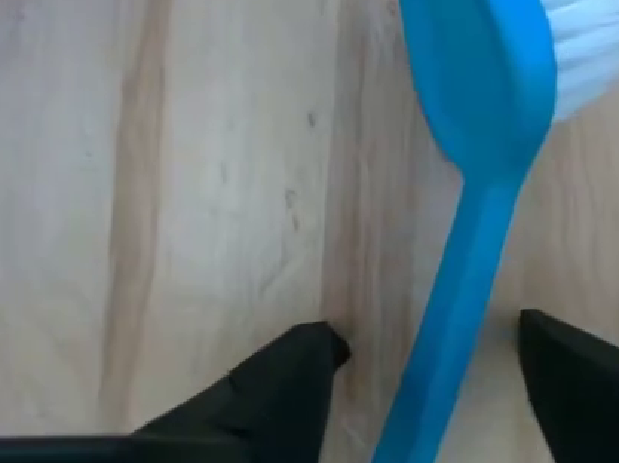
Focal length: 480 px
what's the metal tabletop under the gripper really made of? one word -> Wood
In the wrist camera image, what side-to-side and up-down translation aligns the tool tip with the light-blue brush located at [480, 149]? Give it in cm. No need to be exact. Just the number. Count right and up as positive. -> [+1, +4]
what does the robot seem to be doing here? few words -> Grasping a brush by its handle
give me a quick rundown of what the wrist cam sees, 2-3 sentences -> A blue brush with white bristles lies on a pale wooden surface, with its bristle end at the upper right. Two black gripper fingers come in from the bottom and right edges, one on either side of the handle. Nothing else is on the visible part of the surface.
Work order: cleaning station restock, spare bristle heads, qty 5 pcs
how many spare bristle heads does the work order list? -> 5 pcs
